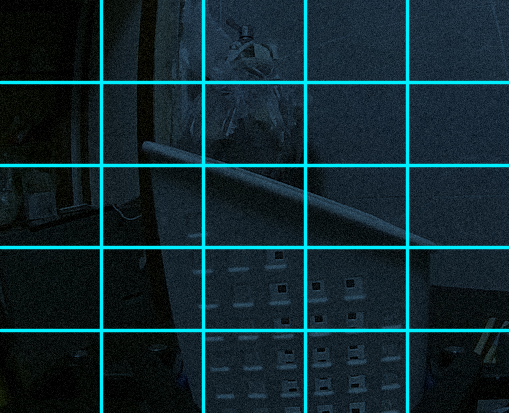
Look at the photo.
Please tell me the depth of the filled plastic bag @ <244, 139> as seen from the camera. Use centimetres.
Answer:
around 51 centimeters
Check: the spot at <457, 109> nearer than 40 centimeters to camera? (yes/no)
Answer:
no
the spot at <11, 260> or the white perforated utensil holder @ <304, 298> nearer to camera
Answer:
the white perforated utensil holder @ <304, 298>
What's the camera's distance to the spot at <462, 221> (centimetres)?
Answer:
around 48 centimeters
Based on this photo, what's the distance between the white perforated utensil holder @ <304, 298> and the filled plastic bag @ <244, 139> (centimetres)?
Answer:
around 43 centimeters
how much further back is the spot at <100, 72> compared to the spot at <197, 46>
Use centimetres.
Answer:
around 79 centimeters
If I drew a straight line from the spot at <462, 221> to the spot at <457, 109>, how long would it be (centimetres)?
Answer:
around 17 centimeters
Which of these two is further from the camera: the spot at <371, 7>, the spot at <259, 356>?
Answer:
the spot at <371, 7>
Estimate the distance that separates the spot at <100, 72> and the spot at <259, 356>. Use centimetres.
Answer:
around 173 centimeters
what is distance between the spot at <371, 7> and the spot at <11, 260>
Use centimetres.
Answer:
around 101 centimeters
